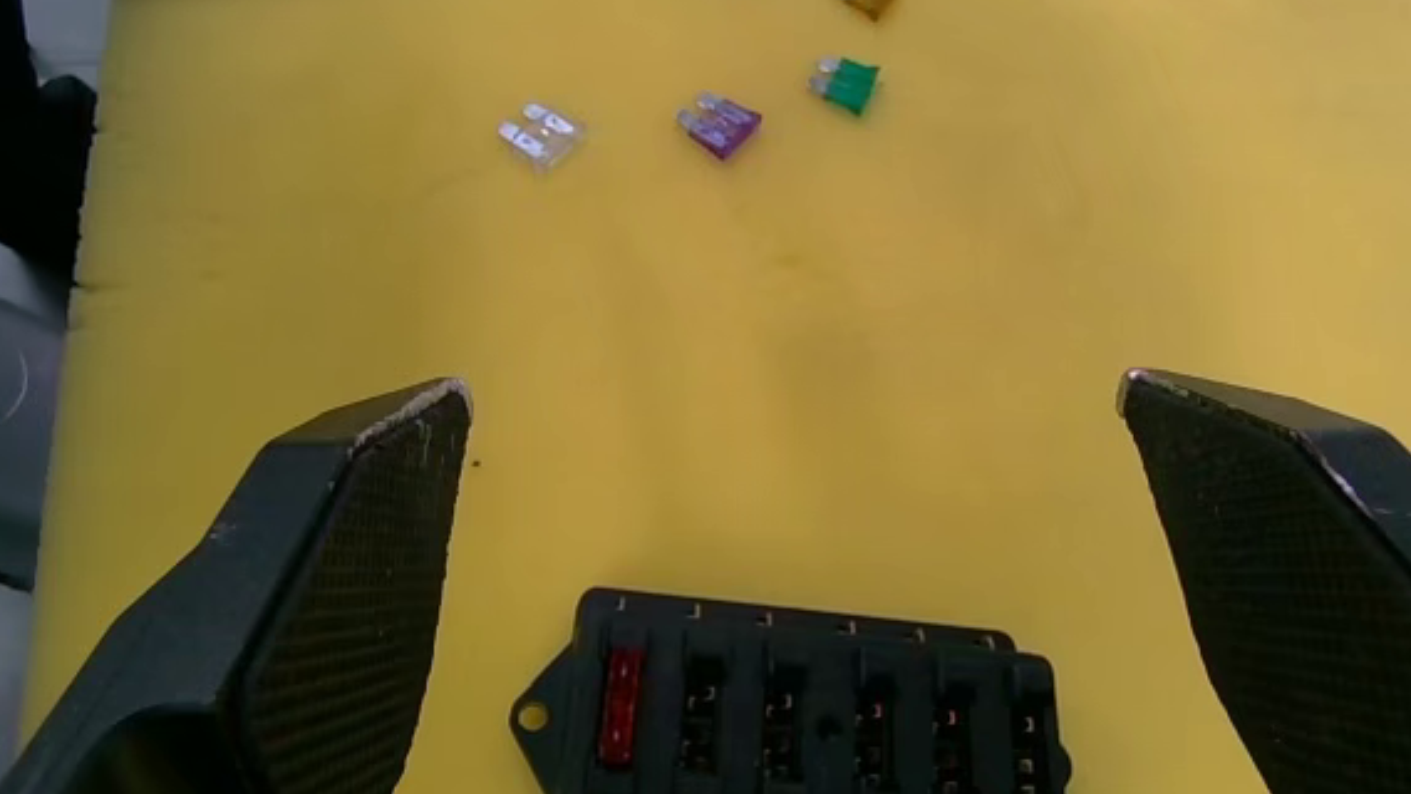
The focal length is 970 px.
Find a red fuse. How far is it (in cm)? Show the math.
Pixel: (623, 703)
Endpoints: (614, 768), (627, 647)
Span in pixels = √((627 - 614)² + (768 - 647)²) = 122 px
Actual span ≈ 2.0 cm
Depth = focal length · actual span / span in pixels = 970 · 2.0 / 122 = 15.9 cm
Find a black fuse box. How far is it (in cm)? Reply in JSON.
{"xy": [799, 740], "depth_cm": 17.0}
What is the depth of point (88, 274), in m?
0.228
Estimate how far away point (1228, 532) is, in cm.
8.5
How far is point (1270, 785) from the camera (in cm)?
7.9
